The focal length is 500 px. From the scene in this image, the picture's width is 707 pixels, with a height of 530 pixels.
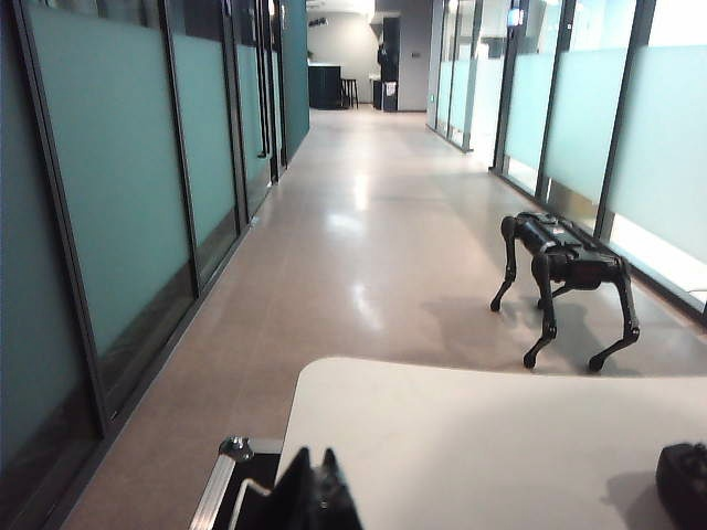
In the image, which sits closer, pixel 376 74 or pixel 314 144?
pixel 314 144

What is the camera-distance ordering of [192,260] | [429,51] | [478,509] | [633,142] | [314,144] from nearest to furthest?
1. [478,509]
2. [192,260]
3. [633,142]
4. [314,144]
5. [429,51]

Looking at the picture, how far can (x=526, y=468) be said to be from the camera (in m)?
0.486

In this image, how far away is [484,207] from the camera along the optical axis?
14.251 feet

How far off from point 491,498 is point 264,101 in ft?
13.019

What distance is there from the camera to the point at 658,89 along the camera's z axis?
2.743m

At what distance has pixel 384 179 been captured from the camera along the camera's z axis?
5170 millimetres

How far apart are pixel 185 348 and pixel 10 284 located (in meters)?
1.085

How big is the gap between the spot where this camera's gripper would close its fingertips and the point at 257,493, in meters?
0.412

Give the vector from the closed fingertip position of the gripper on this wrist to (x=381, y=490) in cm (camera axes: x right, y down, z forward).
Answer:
(2.6, 16.5, 35.9)

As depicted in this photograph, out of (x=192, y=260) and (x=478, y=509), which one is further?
(x=192, y=260)

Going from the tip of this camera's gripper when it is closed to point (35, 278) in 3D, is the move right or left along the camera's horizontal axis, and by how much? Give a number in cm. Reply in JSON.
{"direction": "left", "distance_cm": 74.3}

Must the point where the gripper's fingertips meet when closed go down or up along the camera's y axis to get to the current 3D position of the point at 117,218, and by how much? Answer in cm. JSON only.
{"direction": "up", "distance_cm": 19.2}

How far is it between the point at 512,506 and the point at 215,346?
185.9cm

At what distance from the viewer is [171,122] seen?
2069mm

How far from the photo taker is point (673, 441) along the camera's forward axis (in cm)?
52.9

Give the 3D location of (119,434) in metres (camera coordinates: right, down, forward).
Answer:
(-0.774, 0.536, 1.607)

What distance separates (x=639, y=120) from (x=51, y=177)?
2.993 meters

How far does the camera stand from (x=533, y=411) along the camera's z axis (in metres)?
0.570

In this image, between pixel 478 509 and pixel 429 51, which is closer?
pixel 478 509

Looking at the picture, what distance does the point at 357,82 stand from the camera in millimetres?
7372

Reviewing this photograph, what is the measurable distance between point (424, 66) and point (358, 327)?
606.4cm

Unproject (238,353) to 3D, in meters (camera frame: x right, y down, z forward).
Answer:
(-0.518, 0.363, 2.082)

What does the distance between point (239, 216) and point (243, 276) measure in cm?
64.5

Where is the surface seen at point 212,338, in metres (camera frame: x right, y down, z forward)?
(-0.657, 0.315, 2.198)

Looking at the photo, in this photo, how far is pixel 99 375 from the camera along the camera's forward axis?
145.0cm

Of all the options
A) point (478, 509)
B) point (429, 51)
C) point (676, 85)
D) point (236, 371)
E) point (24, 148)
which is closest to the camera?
point (478, 509)
